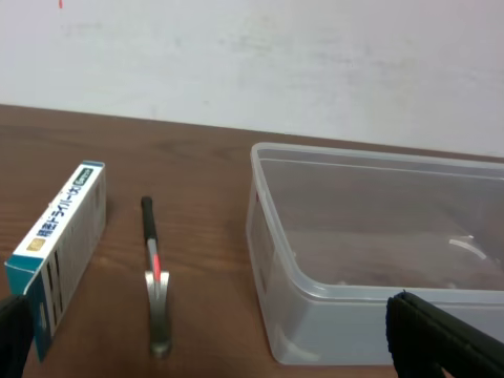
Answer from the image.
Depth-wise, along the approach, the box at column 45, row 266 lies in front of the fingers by 0.099 m.
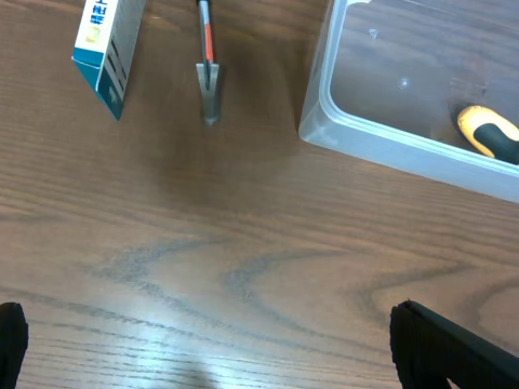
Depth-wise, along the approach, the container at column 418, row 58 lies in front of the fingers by 0.280 m.
